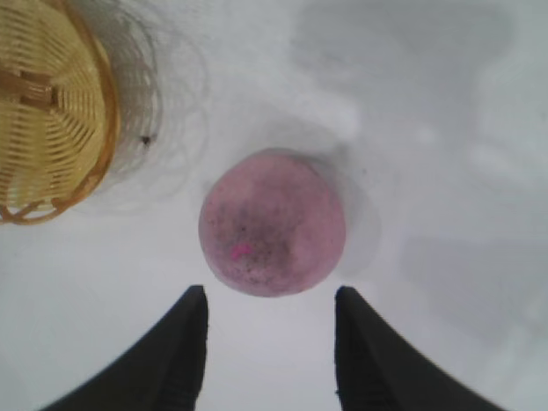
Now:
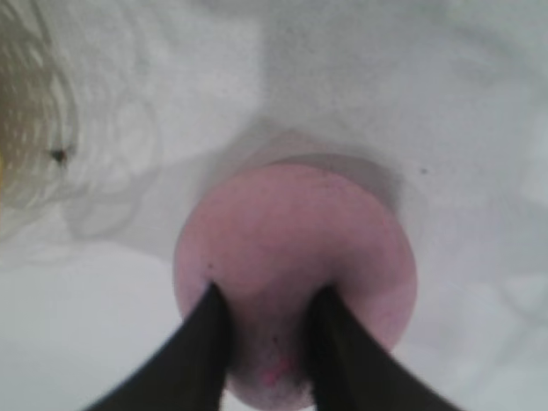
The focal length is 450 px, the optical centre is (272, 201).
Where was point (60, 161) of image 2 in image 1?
[145, 144]
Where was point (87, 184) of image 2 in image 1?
[159, 160]
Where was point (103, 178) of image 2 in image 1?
[169, 158]
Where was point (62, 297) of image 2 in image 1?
[125, 239]
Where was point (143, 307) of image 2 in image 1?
[177, 253]
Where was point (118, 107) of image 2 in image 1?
[187, 113]
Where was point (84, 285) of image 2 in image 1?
[141, 232]
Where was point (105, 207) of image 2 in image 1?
[166, 177]
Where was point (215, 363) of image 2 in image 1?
on the gripper
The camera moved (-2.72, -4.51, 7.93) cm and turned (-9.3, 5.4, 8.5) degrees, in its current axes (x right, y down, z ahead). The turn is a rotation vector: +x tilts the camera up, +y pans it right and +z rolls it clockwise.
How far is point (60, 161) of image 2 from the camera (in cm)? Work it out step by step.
Match in image 1: (145, 144)
Lens distortion: small
Without the rotation = (145, 144) rotated by (9.3, -5.4, -8.5) degrees = (80, 89)
Parallax in y = 89 - 161 = -72 px
Pixels from centre = 89 - 201 = -112 px
Depth = (focal length * move down - pixels from centre * move ahead) / parallax = (450 * (-4.51) - (-112) * 7.93) / (-72) = (-2029.5 - (-888.16)) / (-72) = -1141.34 / (-72) = 15.9 cm
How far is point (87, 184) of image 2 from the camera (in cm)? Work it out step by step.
Match in image 1: (159, 160)
Lens distortion: small
Without the rotation = (159, 160) rotated by (9.3, -5.4, -8.5) degrees = (98, 104)
Parallax in y = 104 - 184 = -80 px
Pixels from centre = 104 - 201 = -97 px
Depth = (focal length * move down - pixels from centre * move ahead) / parallax = (450 * (-4.51) - (-97) * 7.93) / (-80) = (-2029.5 - (-769.21)) / (-80) = -1260.29 / (-80) = 15.8 cm
